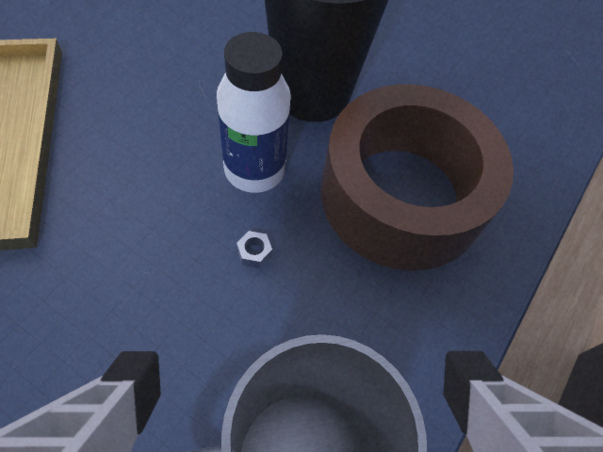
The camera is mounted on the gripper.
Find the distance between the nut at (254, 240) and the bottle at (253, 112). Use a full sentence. In the real scene, the nut at (254, 240) and the bottle at (253, 112) are separated by 8.3cm, point to point.
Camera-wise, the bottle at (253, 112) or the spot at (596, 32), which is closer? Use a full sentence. From the camera's viewpoint, the closer of the bottle at (253, 112) and the spot at (596, 32) is the bottle at (253, 112).
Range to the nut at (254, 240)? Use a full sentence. In this image, the depth of the nut at (254, 240) is roughly 32.3cm.
